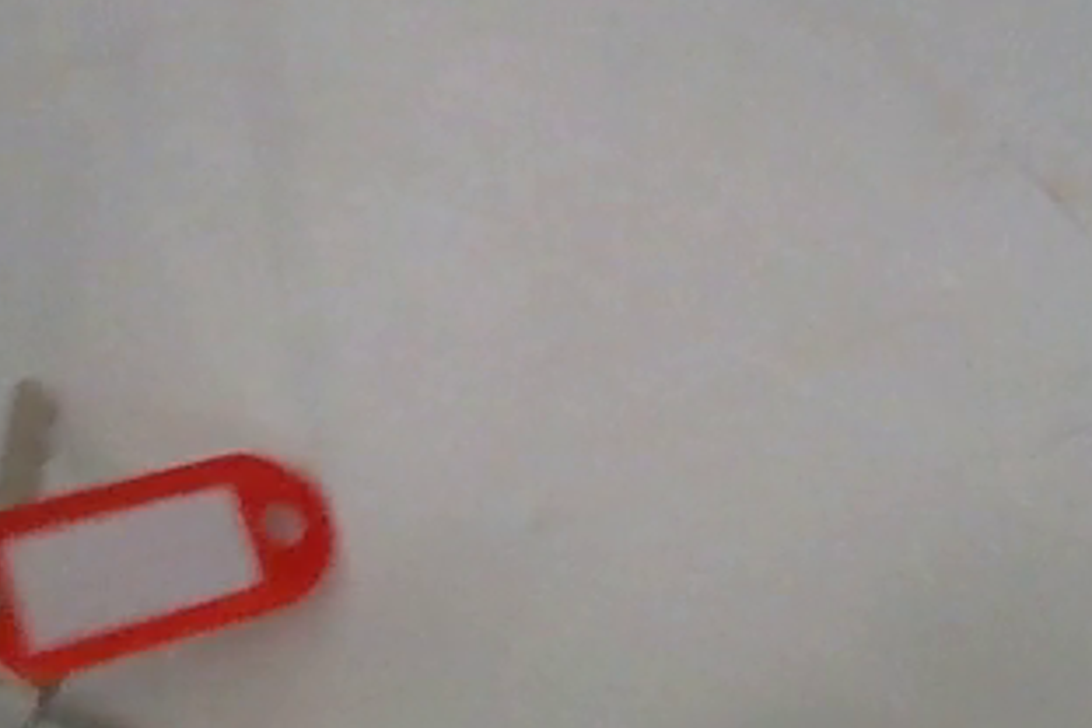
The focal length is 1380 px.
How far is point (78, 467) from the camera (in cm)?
20.3
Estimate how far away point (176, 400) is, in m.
0.200
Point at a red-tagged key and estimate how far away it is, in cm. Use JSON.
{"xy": [71, 582], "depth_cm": 17.2}
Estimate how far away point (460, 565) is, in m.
0.182
